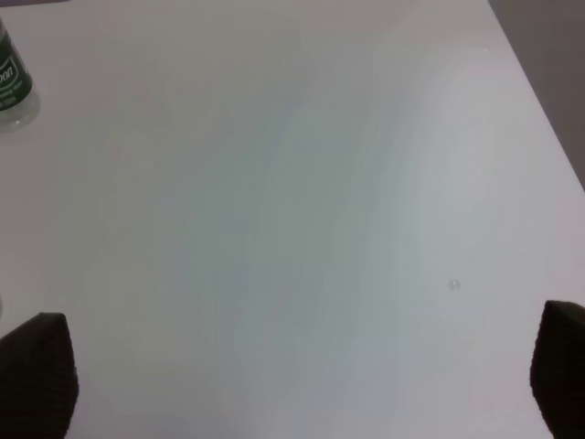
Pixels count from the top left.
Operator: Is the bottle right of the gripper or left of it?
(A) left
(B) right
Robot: (A)
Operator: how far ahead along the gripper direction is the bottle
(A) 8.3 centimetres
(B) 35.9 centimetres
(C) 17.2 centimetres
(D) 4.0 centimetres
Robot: (B)
